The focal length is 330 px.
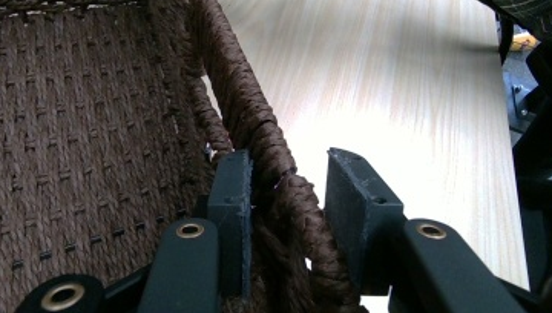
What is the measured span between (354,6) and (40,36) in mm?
289

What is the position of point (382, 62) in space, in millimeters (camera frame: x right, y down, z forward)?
(98, -87, 311)

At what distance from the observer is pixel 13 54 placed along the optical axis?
0.23m

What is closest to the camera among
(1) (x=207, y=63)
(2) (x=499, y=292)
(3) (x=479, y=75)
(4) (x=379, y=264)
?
(2) (x=499, y=292)

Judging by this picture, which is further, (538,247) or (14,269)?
(538,247)

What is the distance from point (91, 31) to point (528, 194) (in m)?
0.46

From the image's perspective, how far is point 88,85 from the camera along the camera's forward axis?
227 mm

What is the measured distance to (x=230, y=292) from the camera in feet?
0.26

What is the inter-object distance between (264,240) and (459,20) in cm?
38.1

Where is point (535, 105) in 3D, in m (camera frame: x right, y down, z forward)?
(1.025, -0.203, 1.351)

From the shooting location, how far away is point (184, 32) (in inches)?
7.28

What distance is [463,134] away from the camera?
0.927ft

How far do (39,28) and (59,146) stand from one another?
0.11m

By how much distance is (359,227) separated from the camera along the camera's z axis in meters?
0.08

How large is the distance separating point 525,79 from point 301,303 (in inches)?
71.57

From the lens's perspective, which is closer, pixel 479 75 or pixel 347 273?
pixel 347 273

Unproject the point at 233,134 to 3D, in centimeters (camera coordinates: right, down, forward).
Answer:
(-1.7, -0.9, 13.3)

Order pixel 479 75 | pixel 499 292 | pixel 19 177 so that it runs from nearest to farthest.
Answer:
1. pixel 499 292
2. pixel 19 177
3. pixel 479 75

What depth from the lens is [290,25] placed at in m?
0.32

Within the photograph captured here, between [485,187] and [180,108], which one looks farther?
[485,187]

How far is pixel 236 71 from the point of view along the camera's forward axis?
120 mm

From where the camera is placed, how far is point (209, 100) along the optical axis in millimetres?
170

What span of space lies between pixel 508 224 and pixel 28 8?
0.39 meters
